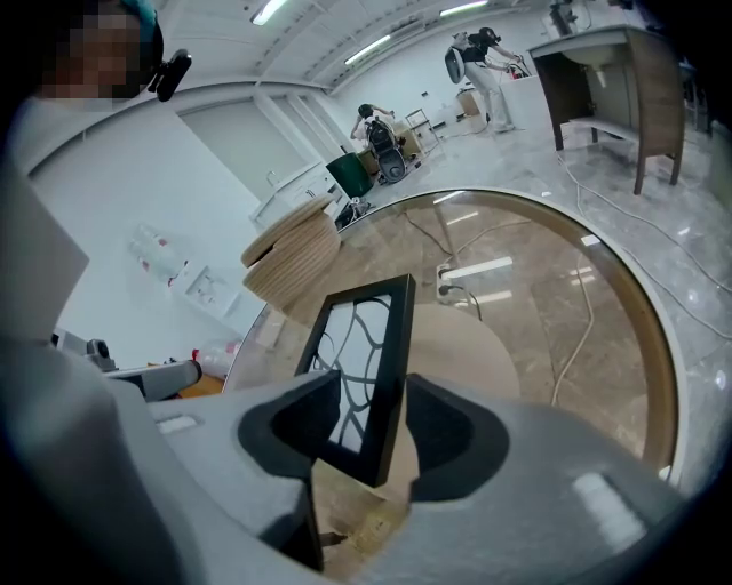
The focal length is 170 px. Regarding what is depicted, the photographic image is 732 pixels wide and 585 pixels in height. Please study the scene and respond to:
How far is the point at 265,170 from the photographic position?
1868mm

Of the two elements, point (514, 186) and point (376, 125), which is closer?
point (514, 186)

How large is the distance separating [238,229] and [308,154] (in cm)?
209.9

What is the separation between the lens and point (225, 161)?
1.388 metres

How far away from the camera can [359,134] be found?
6.476 ft

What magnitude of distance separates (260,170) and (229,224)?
105.4 cm

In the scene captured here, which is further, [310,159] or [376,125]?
[310,159]

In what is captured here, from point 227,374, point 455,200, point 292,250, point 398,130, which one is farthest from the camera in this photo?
point 398,130

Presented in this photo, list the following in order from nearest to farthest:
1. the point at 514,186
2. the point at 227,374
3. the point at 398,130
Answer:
the point at 514,186, the point at 227,374, the point at 398,130

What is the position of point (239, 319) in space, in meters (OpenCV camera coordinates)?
(-0.925, 0.237, 1.061)

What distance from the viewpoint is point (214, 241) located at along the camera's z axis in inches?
46.36

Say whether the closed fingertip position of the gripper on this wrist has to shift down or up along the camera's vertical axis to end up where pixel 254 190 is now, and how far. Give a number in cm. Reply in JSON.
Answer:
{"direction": "up", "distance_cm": 119.7}

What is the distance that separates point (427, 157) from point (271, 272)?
2830 millimetres

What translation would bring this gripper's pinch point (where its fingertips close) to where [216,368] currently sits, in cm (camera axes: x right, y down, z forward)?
(-101.0, 49.7, 76.6)

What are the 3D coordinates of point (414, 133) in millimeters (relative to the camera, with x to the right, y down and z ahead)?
(869, -2940, 2631)

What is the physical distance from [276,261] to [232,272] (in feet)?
4.827

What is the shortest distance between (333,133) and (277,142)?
6.722 feet

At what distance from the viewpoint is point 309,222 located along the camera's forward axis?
0.264m

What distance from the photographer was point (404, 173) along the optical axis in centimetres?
201.7

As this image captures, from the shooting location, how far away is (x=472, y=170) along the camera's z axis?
3.836ft

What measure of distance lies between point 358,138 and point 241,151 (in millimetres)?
1606

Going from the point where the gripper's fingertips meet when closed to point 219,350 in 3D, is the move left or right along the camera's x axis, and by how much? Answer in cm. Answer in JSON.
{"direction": "left", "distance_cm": 101.9}

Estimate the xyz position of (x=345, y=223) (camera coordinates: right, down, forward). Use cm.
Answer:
(-24.9, -67.7, 179.3)

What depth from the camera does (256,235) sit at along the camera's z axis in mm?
1533

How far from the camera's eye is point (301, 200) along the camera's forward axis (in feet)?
4.927

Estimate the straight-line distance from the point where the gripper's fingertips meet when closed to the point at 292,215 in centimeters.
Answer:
23.9

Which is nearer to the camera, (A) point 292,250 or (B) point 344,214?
(A) point 292,250
